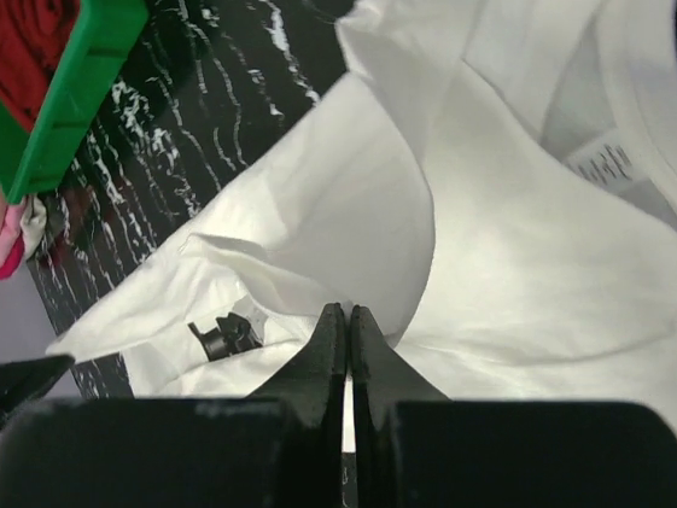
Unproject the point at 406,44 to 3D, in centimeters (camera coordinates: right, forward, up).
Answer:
(3.6, 25.0, 11.2)

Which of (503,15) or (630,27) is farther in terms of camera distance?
(503,15)

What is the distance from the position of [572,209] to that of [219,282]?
0.313 metres

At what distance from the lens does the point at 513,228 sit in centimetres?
25.7

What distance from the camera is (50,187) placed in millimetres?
631

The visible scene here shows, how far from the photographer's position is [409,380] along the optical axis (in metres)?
0.087

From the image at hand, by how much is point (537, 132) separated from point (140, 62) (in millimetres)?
384

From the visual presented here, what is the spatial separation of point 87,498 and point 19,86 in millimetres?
639

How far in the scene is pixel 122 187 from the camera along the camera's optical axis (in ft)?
1.764

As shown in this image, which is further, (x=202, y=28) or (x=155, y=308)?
(x=155, y=308)

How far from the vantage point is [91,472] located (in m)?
0.032

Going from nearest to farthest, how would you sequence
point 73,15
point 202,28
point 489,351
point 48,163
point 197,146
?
point 489,351, point 202,28, point 197,146, point 73,15, point 48,163

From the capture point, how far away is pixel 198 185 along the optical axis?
0.440 meters

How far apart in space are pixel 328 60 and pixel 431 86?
0.086 m

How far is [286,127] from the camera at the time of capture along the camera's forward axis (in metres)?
0.350

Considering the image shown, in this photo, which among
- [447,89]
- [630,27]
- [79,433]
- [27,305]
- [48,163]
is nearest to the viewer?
[79,433]

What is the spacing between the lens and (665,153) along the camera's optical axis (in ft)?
0.667

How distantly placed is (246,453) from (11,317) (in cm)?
97.3

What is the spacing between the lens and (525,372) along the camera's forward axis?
0.271 m

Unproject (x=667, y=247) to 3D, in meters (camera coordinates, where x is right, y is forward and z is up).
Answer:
(0.152, 0.211, 0.003)

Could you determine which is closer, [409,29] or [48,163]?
[409,29]

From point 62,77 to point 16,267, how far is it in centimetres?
48.0

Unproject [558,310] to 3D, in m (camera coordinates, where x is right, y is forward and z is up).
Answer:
(0.119, 0.251, -0.031)
